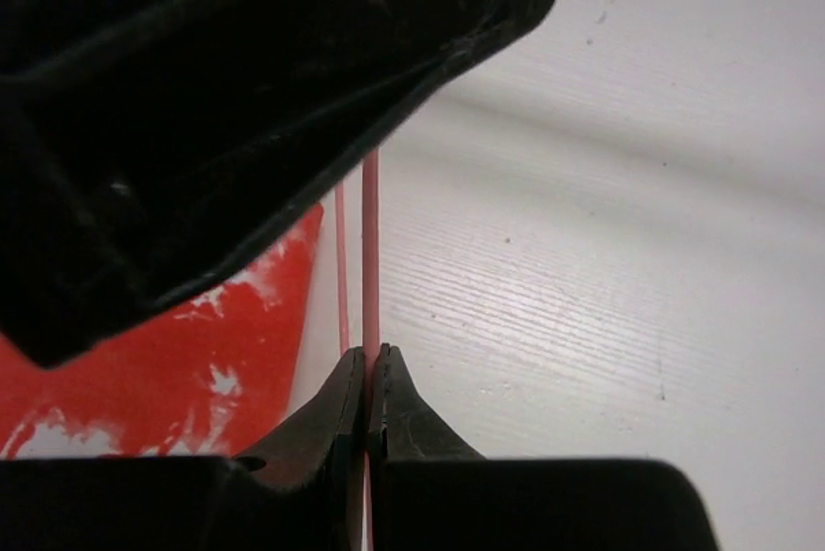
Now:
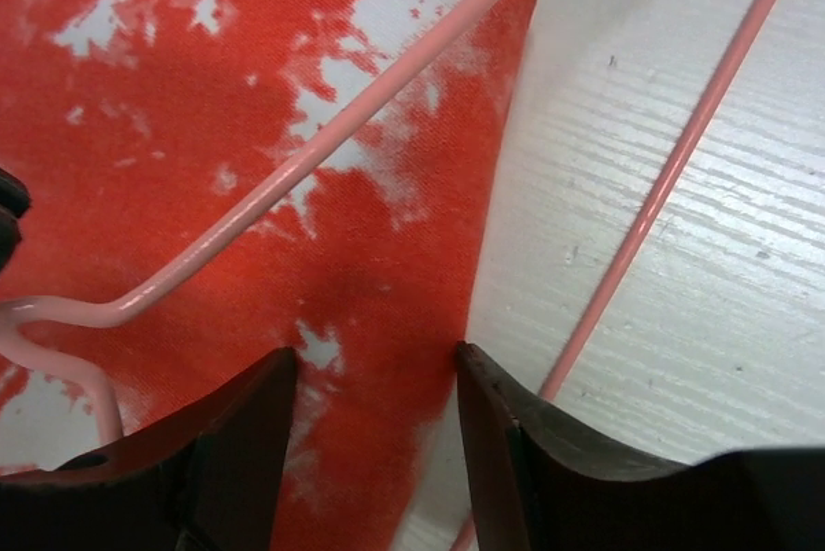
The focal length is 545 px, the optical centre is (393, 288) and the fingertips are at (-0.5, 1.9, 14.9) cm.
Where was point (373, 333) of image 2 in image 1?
[256, 366]
